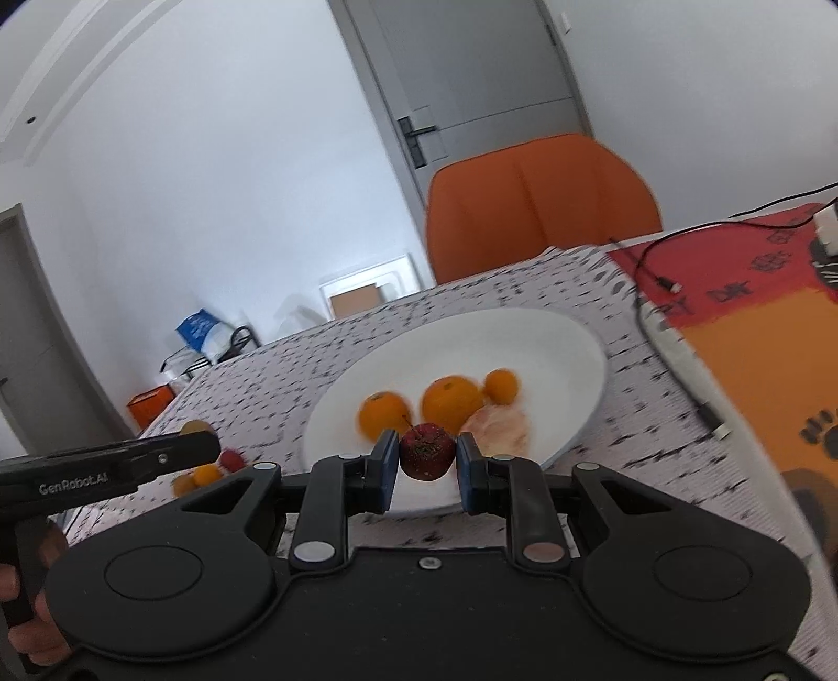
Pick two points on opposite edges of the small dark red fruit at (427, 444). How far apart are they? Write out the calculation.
Real size ~ 1.9 cm
Edge pixels: (427, 424), (427, 481)
Apparent size = 481 - 424 = 57 px
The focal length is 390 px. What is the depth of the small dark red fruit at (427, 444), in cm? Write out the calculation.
Depth = focal length * real size / apparent size = 390 * 1.9 / 57 = 13.0 cm
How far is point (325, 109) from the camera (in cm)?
143.3
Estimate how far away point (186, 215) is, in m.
1.658
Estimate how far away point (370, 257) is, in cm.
174.1
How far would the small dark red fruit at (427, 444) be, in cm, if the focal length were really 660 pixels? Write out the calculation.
Depth = focal length * real size / apparent size = 660 * 1.9 / 57 = 22.0 cm
